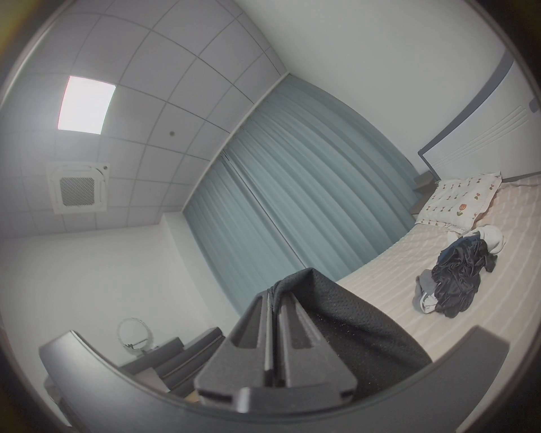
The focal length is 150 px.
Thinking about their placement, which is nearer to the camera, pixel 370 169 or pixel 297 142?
pixel 370 169

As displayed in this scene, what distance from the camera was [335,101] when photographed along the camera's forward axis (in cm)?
144.6

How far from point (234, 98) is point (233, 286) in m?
2.953

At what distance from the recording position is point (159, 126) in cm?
135.9

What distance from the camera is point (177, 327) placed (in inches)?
69.27

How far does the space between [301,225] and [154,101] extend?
7.427ft

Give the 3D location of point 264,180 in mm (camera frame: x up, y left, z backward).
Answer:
(490, 75, -1966)

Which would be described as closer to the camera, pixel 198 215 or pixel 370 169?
pixel 370 169

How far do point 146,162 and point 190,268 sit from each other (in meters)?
1.865

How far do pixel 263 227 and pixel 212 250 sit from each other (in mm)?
1179

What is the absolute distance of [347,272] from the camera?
1.503 m

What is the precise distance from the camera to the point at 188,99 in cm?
131.8

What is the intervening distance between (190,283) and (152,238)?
4.087 ft

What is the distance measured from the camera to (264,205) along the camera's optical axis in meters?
1.983

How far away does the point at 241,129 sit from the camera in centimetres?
213.5

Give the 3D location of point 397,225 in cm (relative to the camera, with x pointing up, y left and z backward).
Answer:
(-9.4, -135.1, -123.5)

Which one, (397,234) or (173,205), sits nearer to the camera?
(397,234)

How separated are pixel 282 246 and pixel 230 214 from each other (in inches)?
38.82

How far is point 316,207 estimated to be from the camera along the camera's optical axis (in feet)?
5.438

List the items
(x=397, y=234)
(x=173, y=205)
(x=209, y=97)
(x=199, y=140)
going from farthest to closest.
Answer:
(x=173, y=205), (x=199, y=140), (x=209, y=97), (x=397, y=234)

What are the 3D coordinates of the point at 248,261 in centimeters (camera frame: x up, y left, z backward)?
(-68.7, 32.9, -216.3)

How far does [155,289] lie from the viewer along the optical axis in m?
1.938

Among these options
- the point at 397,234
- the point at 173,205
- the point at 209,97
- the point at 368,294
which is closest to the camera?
the point at 368,294
